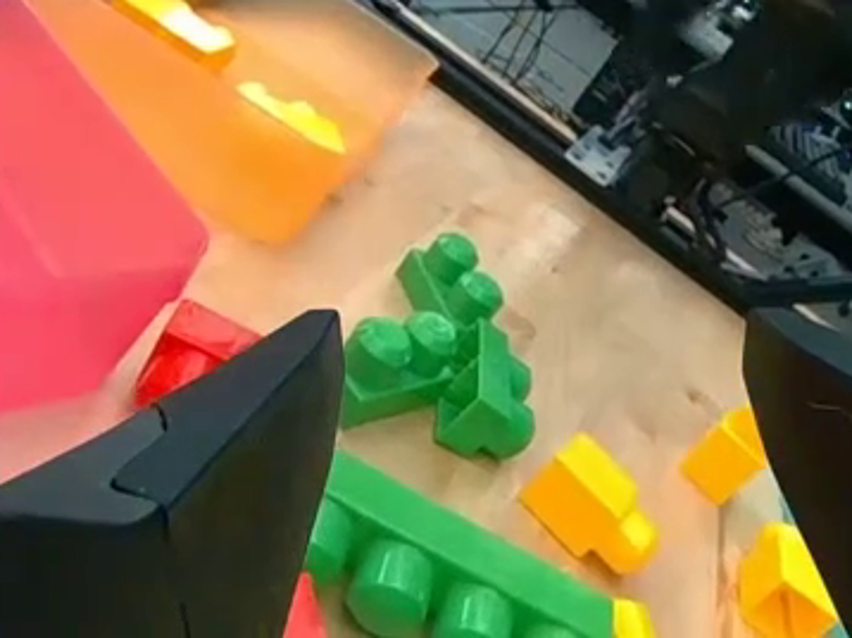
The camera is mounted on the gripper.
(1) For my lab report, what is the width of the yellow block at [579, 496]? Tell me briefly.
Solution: The yellow block at [579, 496]: about 5.8 cm.
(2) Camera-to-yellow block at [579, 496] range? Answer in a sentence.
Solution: It's 33.9 cm away.
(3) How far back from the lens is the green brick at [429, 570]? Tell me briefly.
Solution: Looks like 25.8 cm.
